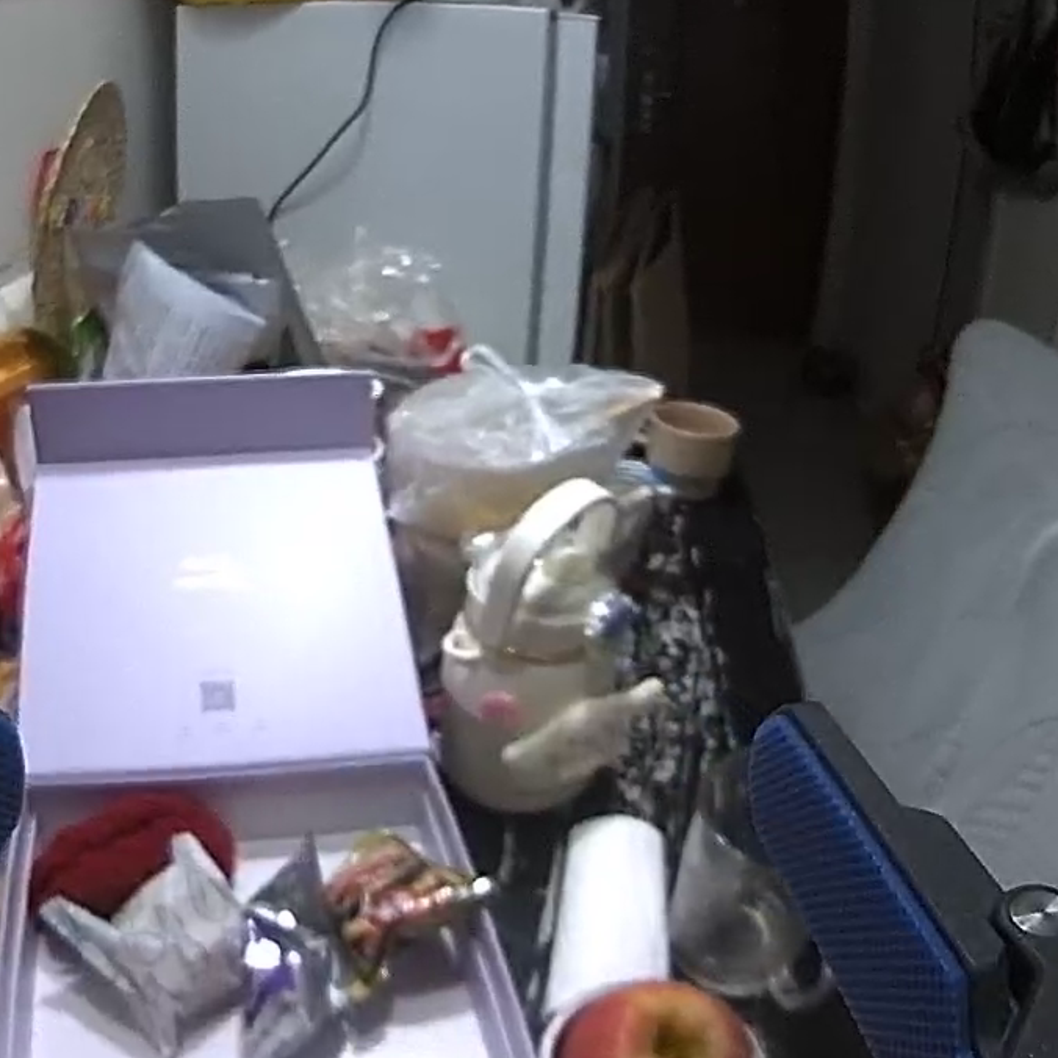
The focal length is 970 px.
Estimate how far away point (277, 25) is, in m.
1.069
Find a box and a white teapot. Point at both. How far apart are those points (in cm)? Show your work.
Box: at (212, 589), depth ≈ 55.3 cm
White teapot: at (532, 651), depth ≈ 48.2 cm
Gap in the image plane ≈ 17.8 cm
Depth gap = 55.3 − 48.2 = 7.1 cm
Total distance = √(gap in the image plane² + depth gap²) = √(17.8² + 7.1²) = 19.2 cm
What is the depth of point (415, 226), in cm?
113.9
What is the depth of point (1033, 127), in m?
1.721
